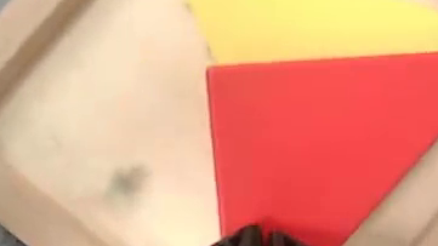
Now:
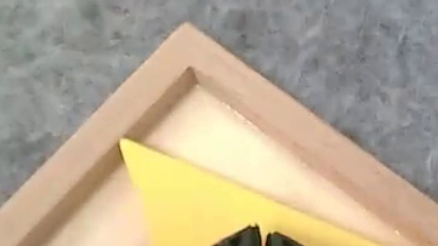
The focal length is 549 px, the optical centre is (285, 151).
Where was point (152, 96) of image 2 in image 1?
out of view
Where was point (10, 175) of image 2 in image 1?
out of view
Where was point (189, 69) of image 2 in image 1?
out of view
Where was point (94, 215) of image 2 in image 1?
out of view
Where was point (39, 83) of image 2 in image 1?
out of view
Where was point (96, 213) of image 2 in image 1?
out of view
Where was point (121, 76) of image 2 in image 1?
out of view
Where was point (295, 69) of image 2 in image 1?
out of view
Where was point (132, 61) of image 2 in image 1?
out of view
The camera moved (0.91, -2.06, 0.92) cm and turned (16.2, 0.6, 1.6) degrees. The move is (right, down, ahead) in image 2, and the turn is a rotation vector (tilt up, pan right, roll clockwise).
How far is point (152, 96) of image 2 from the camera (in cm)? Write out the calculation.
In image 1: out of view, so can't triangulate
Estimated depth ≈ 14.5 cm
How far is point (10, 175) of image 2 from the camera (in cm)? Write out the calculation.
In image 1: out of view, so can't triangulate
Estimated depth ≈ 14.6 cm
